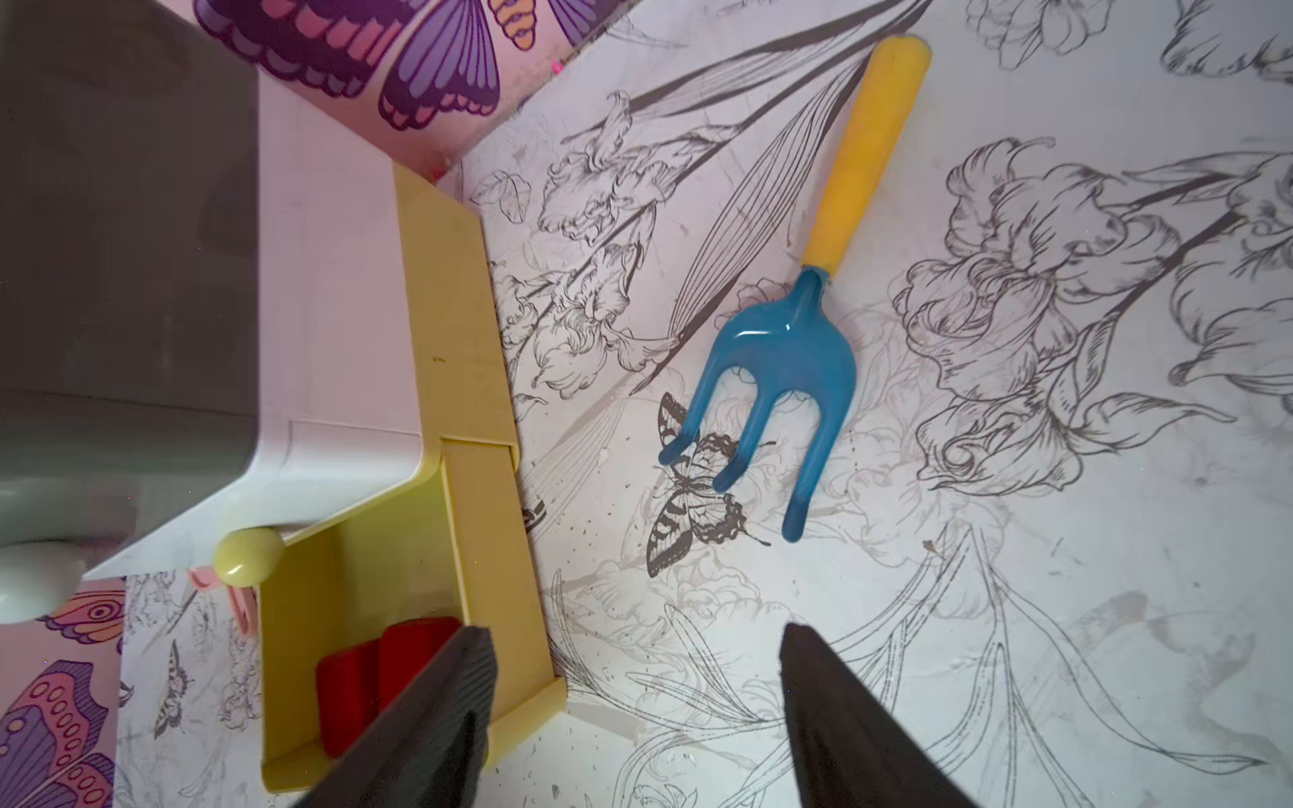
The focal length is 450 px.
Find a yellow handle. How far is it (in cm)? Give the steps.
Position in the image: (900, 57)
Edges: (840, 142), (887, 161)
Size in the image = √((887 − 840)² + (161 − 142)²) = 51 px
Physical size ≈ 2.3 cm
Depth = focal length × physical size / size in the image = 450 × 2.3 / 51 = 20.3 cm
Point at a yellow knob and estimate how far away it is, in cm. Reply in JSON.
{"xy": [249, 551], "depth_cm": 22.9}
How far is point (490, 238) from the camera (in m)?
0.340
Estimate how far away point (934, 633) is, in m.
0.184
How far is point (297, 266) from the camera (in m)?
0.198
